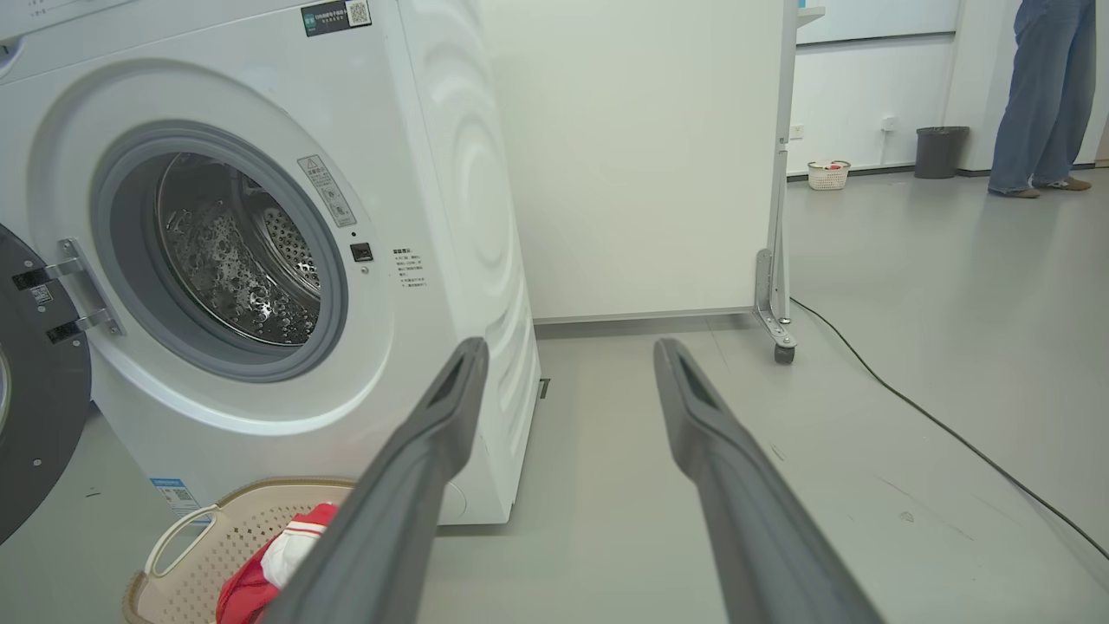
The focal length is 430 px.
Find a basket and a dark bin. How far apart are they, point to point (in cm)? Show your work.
Basket: pixel (171, 596), depth ≈ 54.3 cm
Dark bin: pixel (941, 141), depth ≈ 270.8 cm
Gap across the image ≈ 356.6 cm
Depth gap = 270.8 − 54.3 = 216.5 cm
Straight-line distance = √(gap across the image² + depth gap²) = √(356.6² + 216.5²) = 417.2 cm
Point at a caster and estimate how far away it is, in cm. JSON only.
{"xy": [783, 352], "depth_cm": 104.7}
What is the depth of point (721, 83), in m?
0.948
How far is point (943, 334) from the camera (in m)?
1.070
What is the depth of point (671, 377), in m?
0.102
